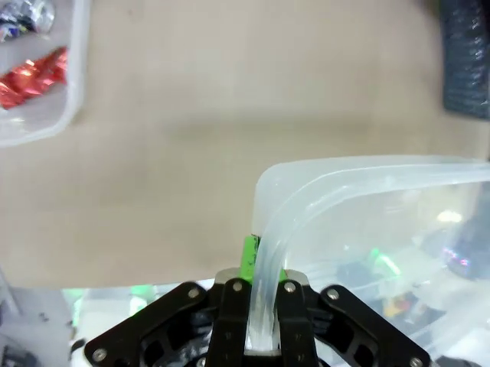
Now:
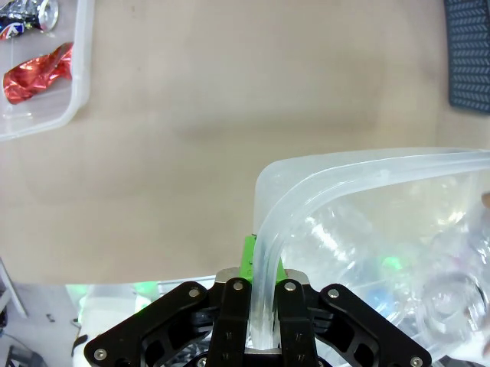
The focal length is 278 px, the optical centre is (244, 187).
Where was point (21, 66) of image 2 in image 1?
[14, 70]
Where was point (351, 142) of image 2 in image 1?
[346, 147]
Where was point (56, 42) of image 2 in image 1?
[51, 45]
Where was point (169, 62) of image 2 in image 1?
[166, 67]
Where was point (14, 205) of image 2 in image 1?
[10, 210]
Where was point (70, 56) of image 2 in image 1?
[65, 60]
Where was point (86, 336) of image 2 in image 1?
[83, 340]
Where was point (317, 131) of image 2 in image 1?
[312, 137]
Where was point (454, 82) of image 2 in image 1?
[449, 88]
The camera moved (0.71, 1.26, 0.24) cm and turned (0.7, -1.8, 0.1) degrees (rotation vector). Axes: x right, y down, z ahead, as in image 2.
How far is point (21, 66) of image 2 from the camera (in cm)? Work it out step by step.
In image 1: (14, 70)
Lens distortion: too large to triangulate
Depth by eye ≈ 26.0 cm
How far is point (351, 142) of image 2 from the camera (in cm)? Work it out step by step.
In image 1: (346, 147)
Lens distortion: too large to triangulate
Depth by eye ≈ 43.3 cm
